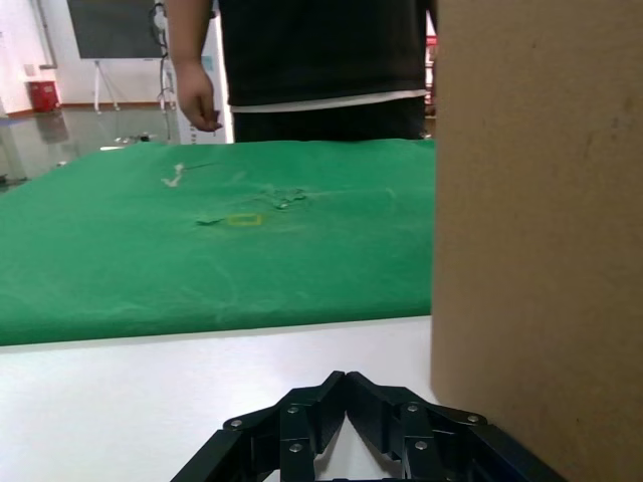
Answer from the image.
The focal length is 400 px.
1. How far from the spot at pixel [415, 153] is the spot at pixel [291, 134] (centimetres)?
21.8 centimetres
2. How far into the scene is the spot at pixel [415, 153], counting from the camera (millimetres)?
561 millimetres
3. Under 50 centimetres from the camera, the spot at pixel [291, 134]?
No
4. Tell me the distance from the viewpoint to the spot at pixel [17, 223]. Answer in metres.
0.335 metres
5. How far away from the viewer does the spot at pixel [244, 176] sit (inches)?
18.2 inches
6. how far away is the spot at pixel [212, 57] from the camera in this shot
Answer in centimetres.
219.7 centimetres
